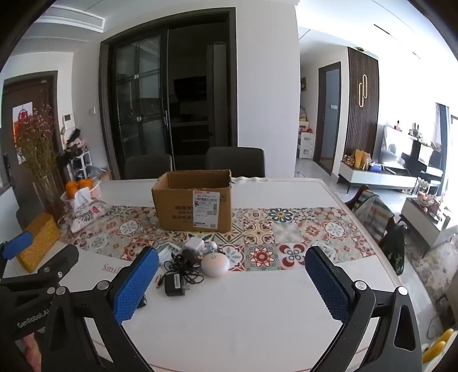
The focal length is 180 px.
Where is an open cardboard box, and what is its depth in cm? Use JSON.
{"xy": [195, 200], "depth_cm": 48.5}
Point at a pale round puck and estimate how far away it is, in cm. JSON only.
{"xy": [215, 266], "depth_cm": 39.7}
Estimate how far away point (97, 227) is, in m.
0.549
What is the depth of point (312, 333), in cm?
25.2
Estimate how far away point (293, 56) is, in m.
1.197
